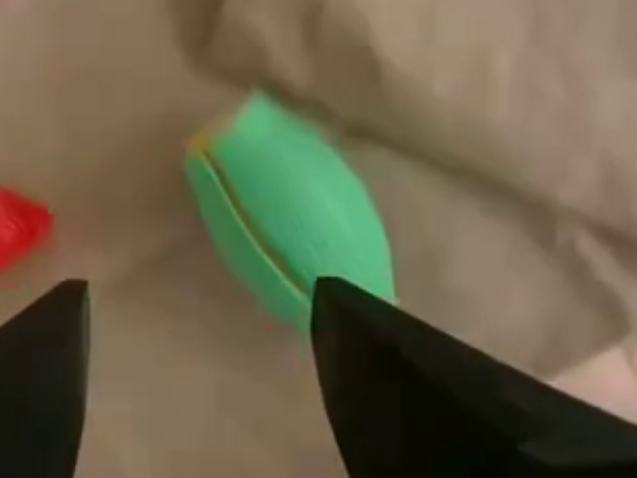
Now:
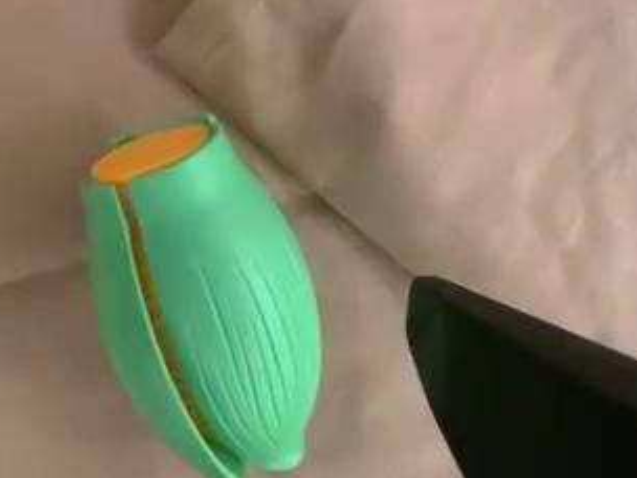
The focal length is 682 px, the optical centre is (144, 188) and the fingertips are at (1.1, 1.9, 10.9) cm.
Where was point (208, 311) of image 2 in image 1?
[294, 224]
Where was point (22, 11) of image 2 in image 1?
[109, 64]
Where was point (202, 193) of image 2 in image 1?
[255, 134]
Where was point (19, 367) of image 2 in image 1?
[176, 308]
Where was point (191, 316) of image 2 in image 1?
[282, 229]
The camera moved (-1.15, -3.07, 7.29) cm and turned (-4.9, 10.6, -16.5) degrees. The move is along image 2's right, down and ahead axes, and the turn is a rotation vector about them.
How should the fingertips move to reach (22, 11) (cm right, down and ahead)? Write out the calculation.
In image 1: (109, 64)
Lens distortion: small
Corrected for the turn = (109, 64) rotated by (4.9, -10.6, 16.5) degrees = (27, -24)
Disparity in y = -24 − 11 = -35 px
Pixels from centre = -24 − 188 = -212 px
Depth = (focal length × move down − pixels from centre × move ahead) ÷ disparity = (682 × (-3.07) − (-212) × 7.29) ÷ (-35) = (-2093.74 − (-1545.48)) ÷ (-35) = -548.26 ÷ (-35) = 15.7 cm
Right of the camera = (x − centre x) × depth ÷ focal length = (22 − 144) × 15.7 ÷ 682 = -2.8 cm
Down from the camera = (y − centre y) × depth ÷ focal length = (11 − 188) × 15.7 ÷ 682 = -4.1 cm
From the fingertips = (right, down, depth) − fingertips = (-2.8, -4.1, 15.7) − (1.1, 1.9, 10.9) = (-3.9, -6.0, 4.8) cm
Between the fingers? no
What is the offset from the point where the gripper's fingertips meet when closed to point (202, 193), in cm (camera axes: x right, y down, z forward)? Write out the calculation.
In image 1: (255, 134)
Lens distortion: small
Corrected for the turn = (255, 134) rotated by (4.9, -10.6, 16.5) degrees = (149, 92)
Disparity in y = 92 − 193 = -101 px
Pixels from centre = 92 − 188 = -96 px
Depth = (focal length × move down − pixels from centre × move ahead) ÷ disparity = (682 × (-3.07) − (-96) × 7.29) ÷ (-101) = (-2093.74 − (-699.84)) ÷ (-101) = -1393.9 ÷ (-101) = 13.8 cm
Right of the camera = (x − centre x) × depth ÷ focal length = (202 − 144) × 13.8 ÷ 682 = 1.2 cm
Down from the camera = (y − centre y) × depth ÷ focal length = (193 − 188) × 13.8 ÷ 682 = 0.1 cm
From the fingertips = (right, down, depth) − fingertips = (1.2, 0.1, 13.8) − (1.1, 1.9, 10.9) = (0.1, -1.8, 2.9) cm
Between the fingers? no
